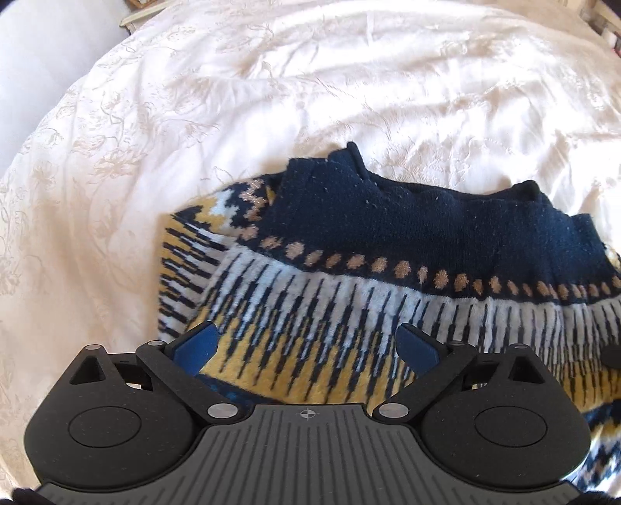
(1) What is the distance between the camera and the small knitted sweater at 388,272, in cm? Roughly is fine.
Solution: 18cm.
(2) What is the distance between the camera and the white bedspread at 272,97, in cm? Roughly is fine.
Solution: 25cm.
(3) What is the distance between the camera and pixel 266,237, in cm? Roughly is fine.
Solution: 20cm.
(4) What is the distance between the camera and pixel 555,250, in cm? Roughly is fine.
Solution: 17cm.
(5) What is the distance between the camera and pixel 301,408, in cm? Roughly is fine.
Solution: 6cm.
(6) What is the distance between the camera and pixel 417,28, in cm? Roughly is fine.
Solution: 32cm.
